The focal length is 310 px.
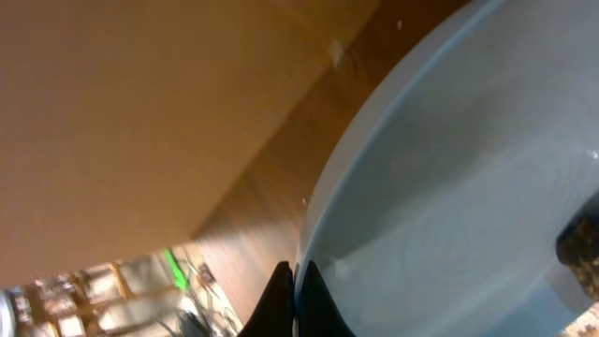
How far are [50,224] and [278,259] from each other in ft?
0.927

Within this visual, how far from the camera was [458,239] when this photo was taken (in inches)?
5.30

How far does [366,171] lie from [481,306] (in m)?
0.128

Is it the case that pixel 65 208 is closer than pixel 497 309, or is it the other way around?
pixel 497 309

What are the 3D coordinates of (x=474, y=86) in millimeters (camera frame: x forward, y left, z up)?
(97, -55, 27)

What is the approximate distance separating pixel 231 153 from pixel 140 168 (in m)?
0.121

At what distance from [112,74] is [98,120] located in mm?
51

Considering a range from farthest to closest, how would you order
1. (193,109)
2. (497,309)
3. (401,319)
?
(193,109) → (497,309) → (401,319)

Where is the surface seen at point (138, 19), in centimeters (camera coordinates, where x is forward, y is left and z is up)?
(22.3, 12.1, 11.1)

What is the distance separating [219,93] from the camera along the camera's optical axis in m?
0.328

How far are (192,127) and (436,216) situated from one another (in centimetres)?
29.2

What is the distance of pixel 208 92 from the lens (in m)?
0.317

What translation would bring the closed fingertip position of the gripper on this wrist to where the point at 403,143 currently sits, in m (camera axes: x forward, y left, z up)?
(0.003, -0.034, 0.042)

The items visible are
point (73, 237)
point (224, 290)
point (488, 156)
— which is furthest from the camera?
point (224, 290)

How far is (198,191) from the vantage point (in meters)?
0.457

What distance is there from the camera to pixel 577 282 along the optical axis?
16.8 cm

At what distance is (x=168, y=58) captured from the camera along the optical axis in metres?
0.262

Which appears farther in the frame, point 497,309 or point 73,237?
point 73,237

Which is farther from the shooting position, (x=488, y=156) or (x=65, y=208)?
(x=65, y=208)

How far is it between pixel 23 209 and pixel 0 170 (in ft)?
0.207

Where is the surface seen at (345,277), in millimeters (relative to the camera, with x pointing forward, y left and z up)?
(115, -17, -41)

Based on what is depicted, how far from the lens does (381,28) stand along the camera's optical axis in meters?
0.368

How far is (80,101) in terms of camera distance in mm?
247

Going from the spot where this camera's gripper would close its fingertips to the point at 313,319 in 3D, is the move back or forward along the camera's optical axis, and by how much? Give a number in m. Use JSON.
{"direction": "back", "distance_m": 0.035}

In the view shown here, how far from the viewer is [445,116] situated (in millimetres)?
99

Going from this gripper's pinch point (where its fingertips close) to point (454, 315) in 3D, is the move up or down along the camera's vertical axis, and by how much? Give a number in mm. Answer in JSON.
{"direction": "down", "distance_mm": 44}

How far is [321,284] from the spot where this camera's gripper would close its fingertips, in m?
0.021
